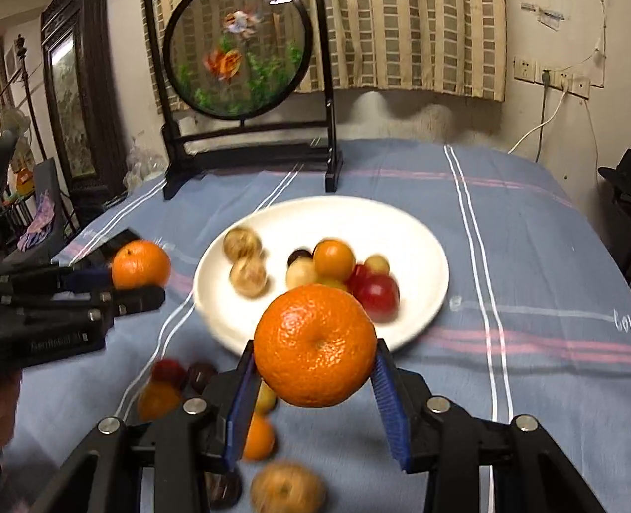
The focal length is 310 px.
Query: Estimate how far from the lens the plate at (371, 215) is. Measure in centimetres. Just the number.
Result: 37.5
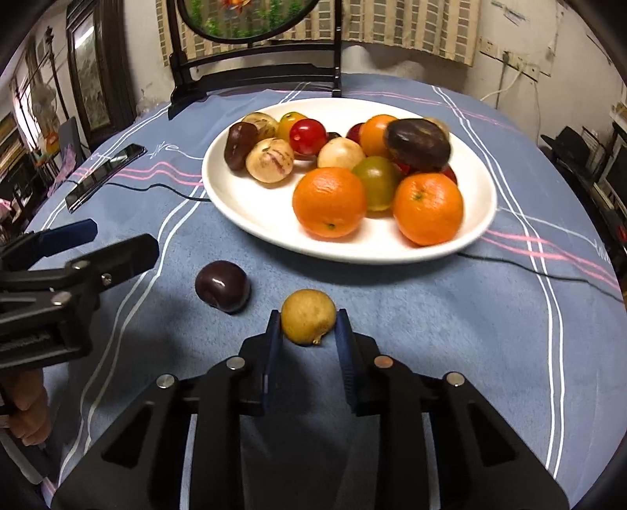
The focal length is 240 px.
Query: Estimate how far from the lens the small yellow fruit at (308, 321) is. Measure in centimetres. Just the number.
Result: 10.8
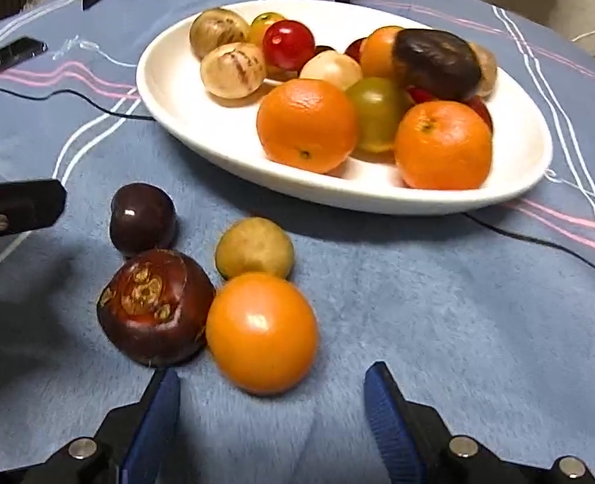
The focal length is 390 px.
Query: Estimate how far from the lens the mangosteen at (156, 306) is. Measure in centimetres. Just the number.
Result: 11.8
